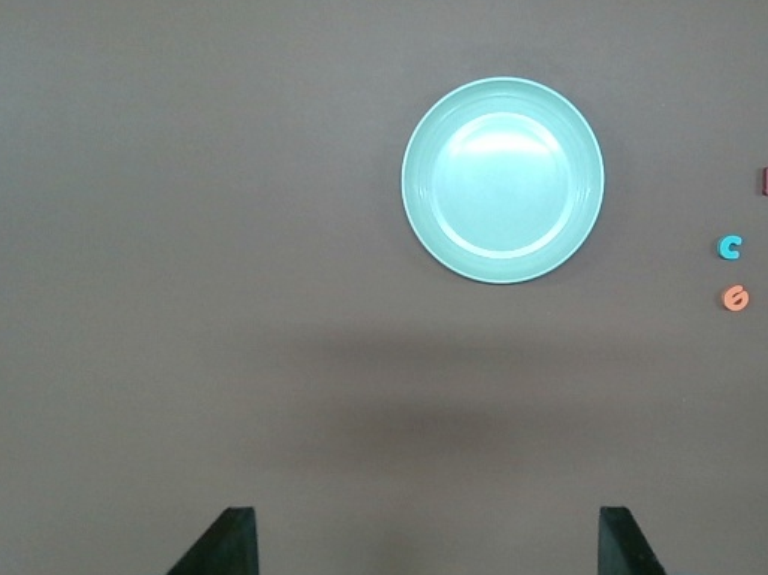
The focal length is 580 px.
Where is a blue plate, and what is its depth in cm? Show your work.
Location: (502, 168)
Edge pixels: (502, 78), (502, 283)
Apparent size = 283 − 78 = 205 px
Physical size ≈ 19.7 cm
Distance from the camera = focal length × physical size ÷ apparent size = 580 × 19.7 ÷ 205 = 55.7 cm
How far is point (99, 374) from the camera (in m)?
0.624
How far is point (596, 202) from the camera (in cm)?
56.6
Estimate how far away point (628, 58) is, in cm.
56.7
